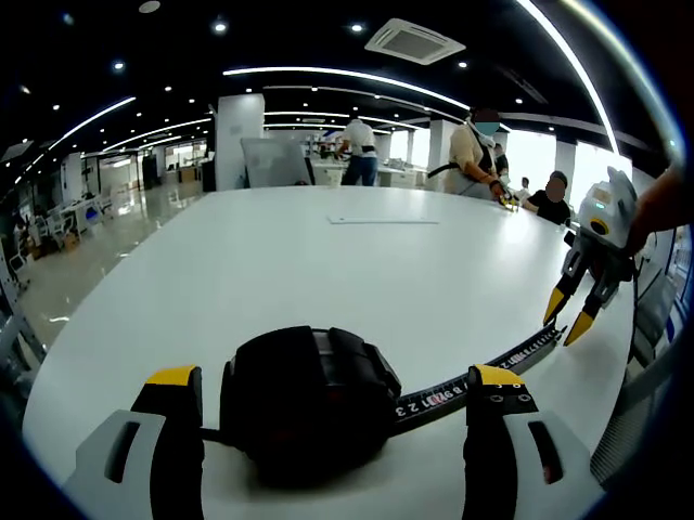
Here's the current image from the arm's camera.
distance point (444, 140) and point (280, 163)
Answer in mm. 5567 millimetres
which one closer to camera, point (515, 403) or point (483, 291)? point (515, 403)
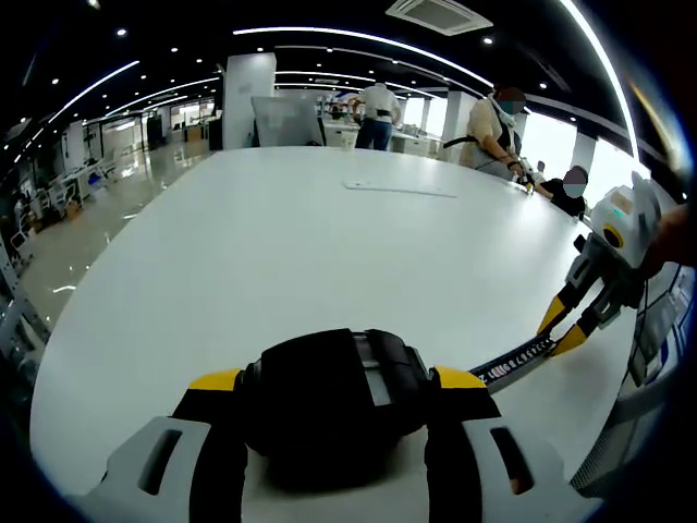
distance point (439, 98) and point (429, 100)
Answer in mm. 324 millimetres
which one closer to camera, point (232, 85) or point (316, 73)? point (232, 85)
